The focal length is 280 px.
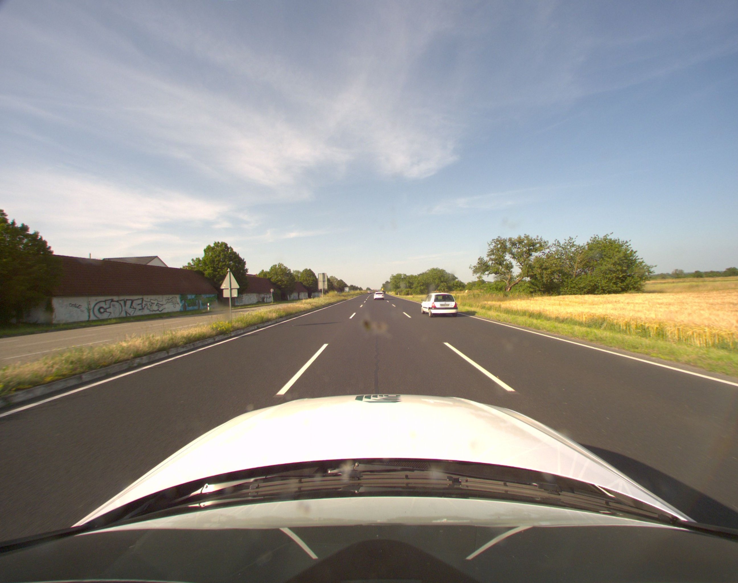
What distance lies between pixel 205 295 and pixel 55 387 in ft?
153

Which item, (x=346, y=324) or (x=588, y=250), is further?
(x=588, y=250)

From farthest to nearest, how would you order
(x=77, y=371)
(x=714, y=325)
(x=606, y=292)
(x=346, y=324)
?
(x=606, y=292), (x=346, y=324), (x=714, y=325), (x=77, y=371)

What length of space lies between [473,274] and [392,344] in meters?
36.3

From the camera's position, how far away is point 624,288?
1298 inches

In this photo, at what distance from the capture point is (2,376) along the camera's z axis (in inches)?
168

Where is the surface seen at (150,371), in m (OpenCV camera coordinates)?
(-4.55, 1.63, 5.61)

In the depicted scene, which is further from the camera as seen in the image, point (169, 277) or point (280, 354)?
point (169, 277)

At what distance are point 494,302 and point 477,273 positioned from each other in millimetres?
14786

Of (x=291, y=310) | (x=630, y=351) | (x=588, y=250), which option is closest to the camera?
(x=630, y=351)

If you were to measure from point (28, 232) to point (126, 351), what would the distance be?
94.7 feet

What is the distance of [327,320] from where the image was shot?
15429 millimetres

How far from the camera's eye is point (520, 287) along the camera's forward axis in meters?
37.0

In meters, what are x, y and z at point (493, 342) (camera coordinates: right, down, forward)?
(3.46, 1.51, 8.01)

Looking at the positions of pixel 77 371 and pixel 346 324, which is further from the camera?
pixel 346 324

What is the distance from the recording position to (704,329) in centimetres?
826

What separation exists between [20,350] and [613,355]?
18.0 m

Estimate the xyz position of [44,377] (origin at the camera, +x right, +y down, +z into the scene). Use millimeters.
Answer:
(-5460, 1432, 4574)

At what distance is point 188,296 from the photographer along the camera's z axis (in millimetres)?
41111

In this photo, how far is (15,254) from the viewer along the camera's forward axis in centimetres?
2045

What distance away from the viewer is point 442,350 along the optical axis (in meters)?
7.08

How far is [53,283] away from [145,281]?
1180cm

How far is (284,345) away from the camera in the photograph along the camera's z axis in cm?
818
